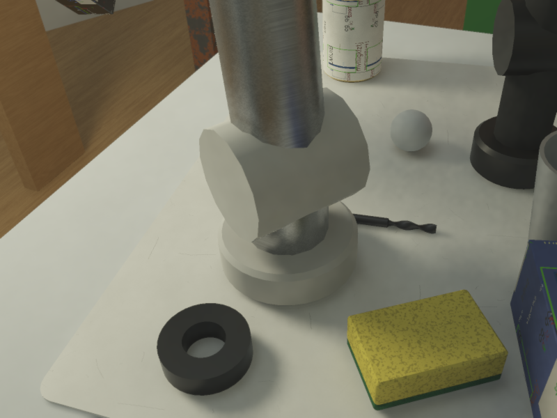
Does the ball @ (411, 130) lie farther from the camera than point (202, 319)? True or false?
true
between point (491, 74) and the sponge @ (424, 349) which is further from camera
Point (491, 74), I'd say.
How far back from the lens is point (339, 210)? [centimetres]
Depth: 49.9 cm.
